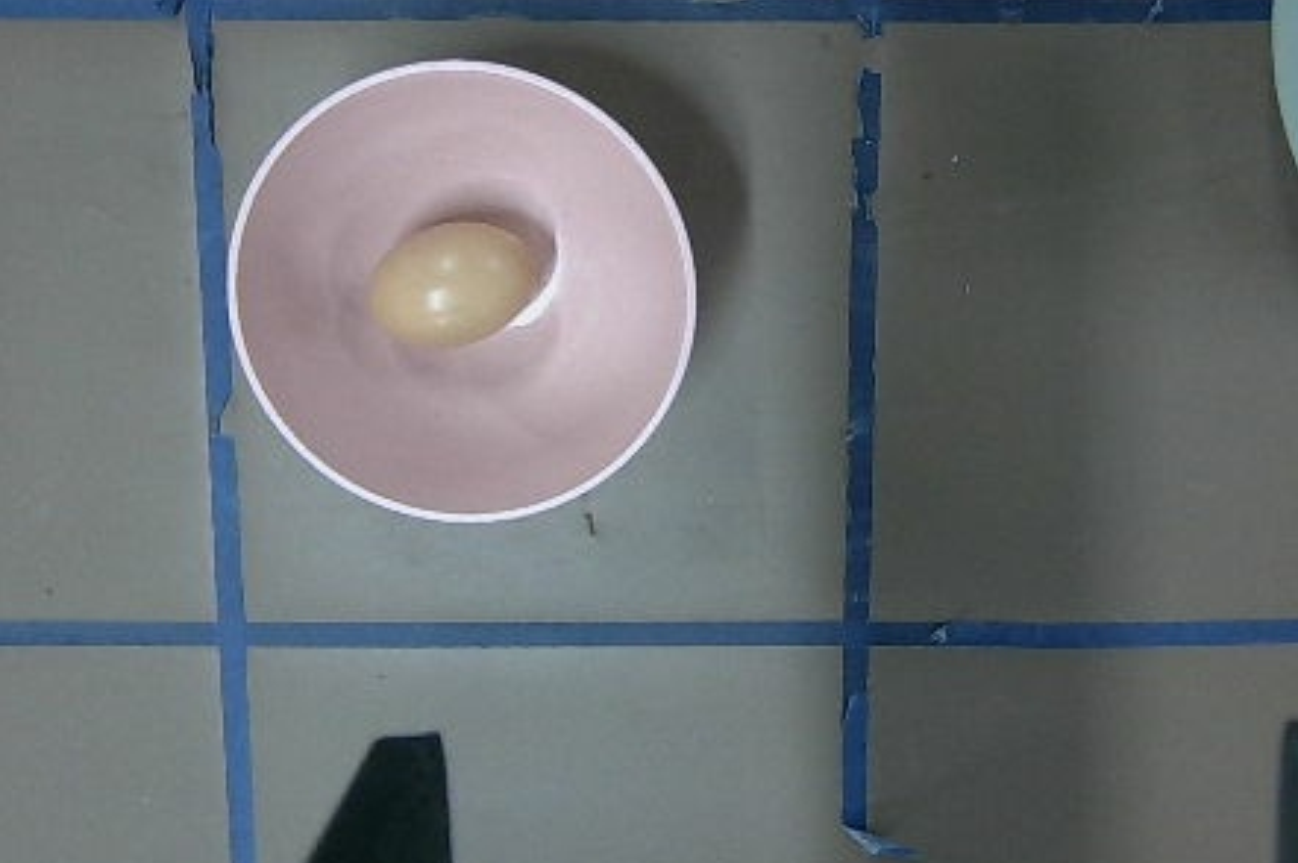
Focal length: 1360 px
width across the egg:
5.6 centimeters
the egg observed depth:
46.4 centimeters
